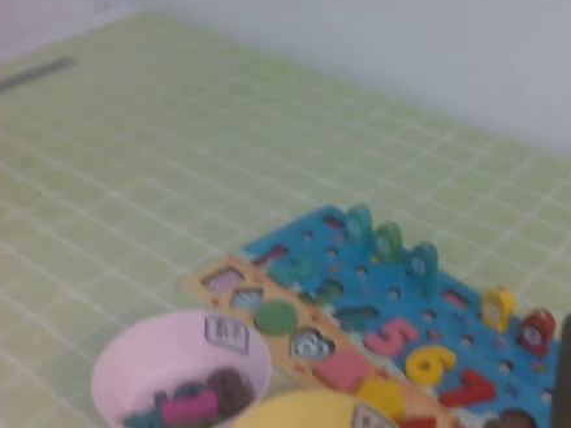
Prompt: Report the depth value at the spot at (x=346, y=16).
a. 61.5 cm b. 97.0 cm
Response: b. 97.0 cm

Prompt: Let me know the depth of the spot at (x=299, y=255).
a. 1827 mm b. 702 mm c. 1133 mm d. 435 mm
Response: b. 702 mm

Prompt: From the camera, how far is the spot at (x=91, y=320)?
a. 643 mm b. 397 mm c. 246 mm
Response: a. 643 mm

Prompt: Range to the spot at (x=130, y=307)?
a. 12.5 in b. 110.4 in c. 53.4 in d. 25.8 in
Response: d. 25.8 in

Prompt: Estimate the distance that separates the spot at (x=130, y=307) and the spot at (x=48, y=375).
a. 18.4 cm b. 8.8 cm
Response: b. 8.8 cm

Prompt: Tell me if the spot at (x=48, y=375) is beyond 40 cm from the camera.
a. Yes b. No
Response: a. Yes

